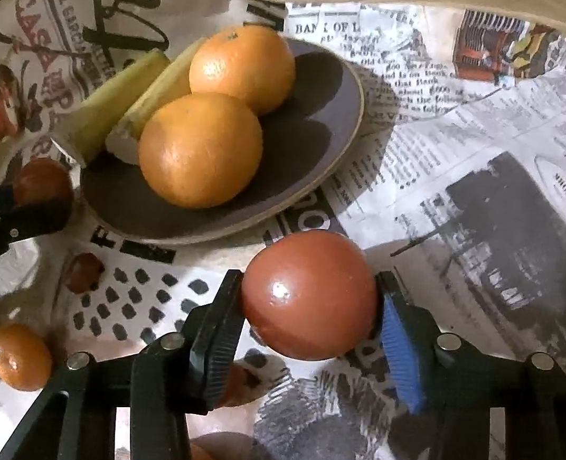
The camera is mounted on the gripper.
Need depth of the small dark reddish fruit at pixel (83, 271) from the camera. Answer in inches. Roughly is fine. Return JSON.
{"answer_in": 6}

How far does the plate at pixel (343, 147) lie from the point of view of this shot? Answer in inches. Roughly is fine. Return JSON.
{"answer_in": 6}

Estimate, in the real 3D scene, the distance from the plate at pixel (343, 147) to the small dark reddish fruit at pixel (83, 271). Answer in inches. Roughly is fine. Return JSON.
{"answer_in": 6}

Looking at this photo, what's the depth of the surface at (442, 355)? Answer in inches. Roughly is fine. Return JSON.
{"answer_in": 3}

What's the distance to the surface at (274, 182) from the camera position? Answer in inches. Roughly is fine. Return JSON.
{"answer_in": 6}

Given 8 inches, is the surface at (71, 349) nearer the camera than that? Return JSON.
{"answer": true}

